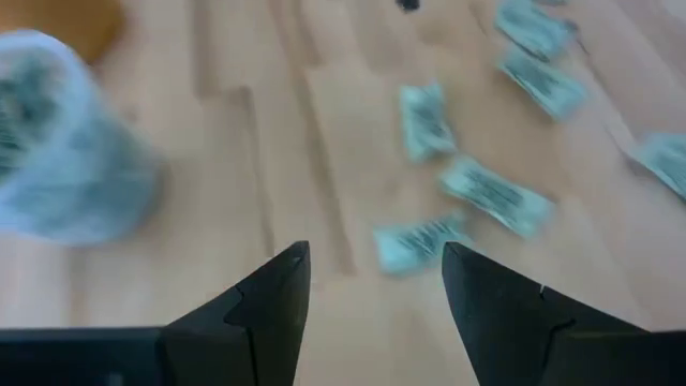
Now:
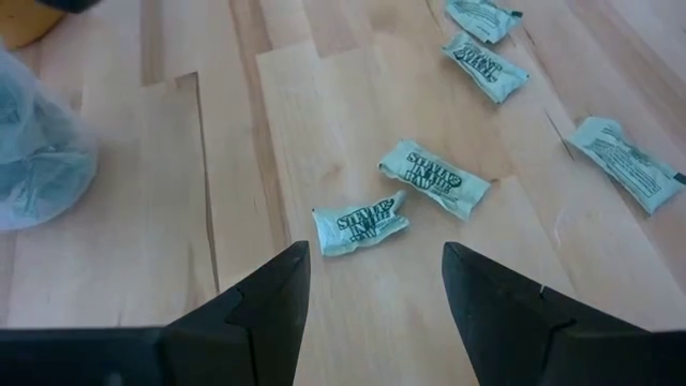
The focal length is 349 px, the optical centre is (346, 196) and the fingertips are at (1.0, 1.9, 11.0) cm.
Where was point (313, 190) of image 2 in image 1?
[373, 208]
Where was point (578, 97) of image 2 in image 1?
[640, 112]
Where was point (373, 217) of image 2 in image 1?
[434, 234]
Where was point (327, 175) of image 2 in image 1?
[386, 193]
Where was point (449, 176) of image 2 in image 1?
[510, 194]
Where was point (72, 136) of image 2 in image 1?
[128, 153]
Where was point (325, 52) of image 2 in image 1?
[374, 66]
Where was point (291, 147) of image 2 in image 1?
[347, 164]
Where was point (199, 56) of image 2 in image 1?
[249, 69]
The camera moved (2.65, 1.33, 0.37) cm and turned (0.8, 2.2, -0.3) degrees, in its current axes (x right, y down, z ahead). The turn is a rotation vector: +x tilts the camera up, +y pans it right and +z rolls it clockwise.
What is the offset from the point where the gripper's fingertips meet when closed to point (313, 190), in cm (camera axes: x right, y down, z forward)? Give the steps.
Same point in image 1: (373, 208)
Lens distortion: small
Without the rotation = (373, 208) rotated by (-0.8, -2.2, 0.3) degrees = (359, 213)
Shift in x = 359 - 313 = 46 px
Pixels from centre = 359 - 346 = 13 px
Depth = (focal length × move right - pixels from centre × move ahead) / shift = (349 × 2.65 - 13 × 0.37) / 46 = (924.85 - 4.81) / 46 = 920.04 / 46 = 20.0 cm
Right of the camera = (x - centre x) × depth / focal length = (313 - 346) × 20.0 / 349 = -1.9 cm
Down from the camera = (y - centre y) × depth / focal length = (190 - 196) × 20.0 / 349 = -0.3 cm
Offset = (right, down, depth) - fingertips = (-1.9, -0.3, 20.0) - (1.0, 1.9, 11.0) = (-2.9, -2.2, 9.0) cm
Between the fingers? no
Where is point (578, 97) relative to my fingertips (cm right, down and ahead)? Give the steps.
Same point in image 1: (640, 112)
Lens distortion: small
Without the rotation = (640, 112) rotated by (-0.8, -2.2, 0.3) degrees = (617, 121)
Shift in x = 617 - 578 = 39 px
Pixels from centre = 617 - 346 = 271 px
Depth = (focal length × move right - pixels from centre × move ahead) / shift = (349 × 2.65 - 271 × 0.37) / 39 = (924.85 - 100.27) / 39 = 824.58 / 39 = 21.1 cm
Right of the camera ≈ 14.2 cm
Down from the camera ≈ -6.1 cm
Offset = (right, down, depth) - fingertips = (14.2, -6.1, 21.1) - (1.0, 1.9, 11.0) = (13.2, -8.0, 10.1) cm
Between the fingers? no
